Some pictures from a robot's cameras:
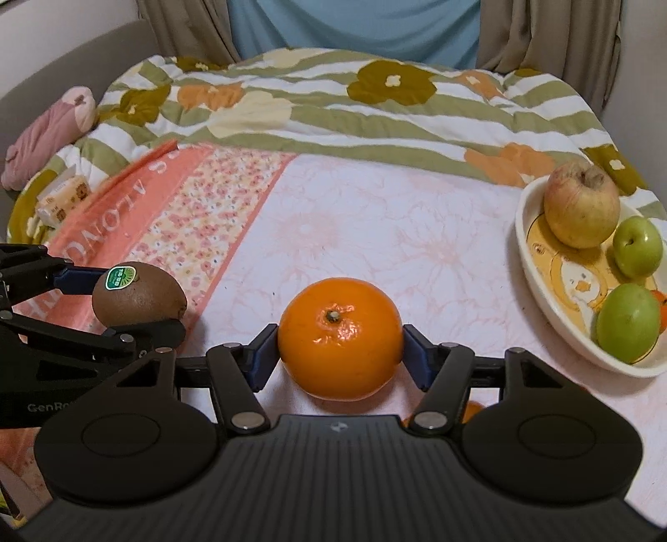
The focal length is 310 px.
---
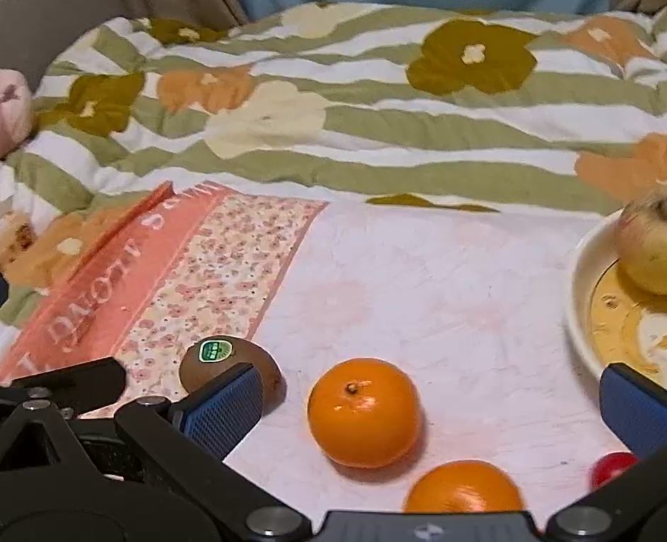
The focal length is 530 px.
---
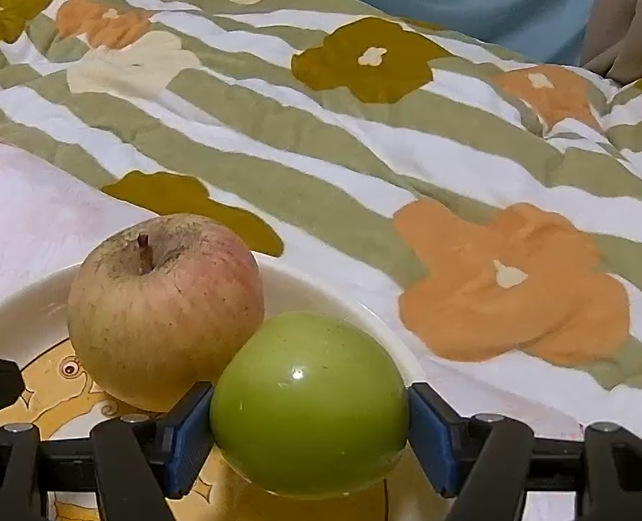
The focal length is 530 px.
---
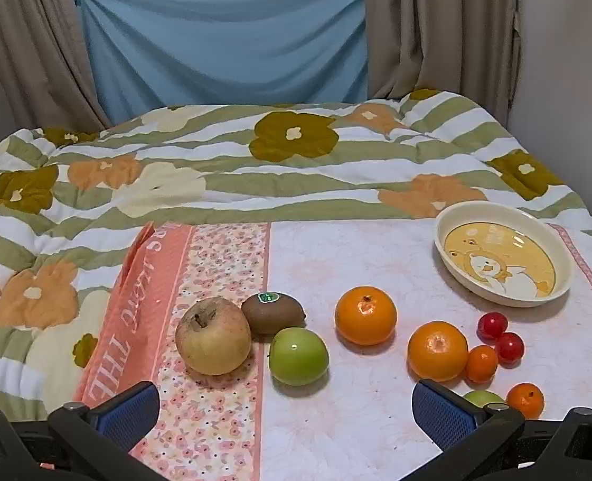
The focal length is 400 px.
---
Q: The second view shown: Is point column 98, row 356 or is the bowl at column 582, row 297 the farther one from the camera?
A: Point column 98, row 356
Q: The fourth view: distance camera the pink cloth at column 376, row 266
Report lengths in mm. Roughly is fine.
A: 479 millimeters
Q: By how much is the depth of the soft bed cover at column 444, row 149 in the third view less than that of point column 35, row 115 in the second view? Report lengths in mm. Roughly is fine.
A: 346 millimeters
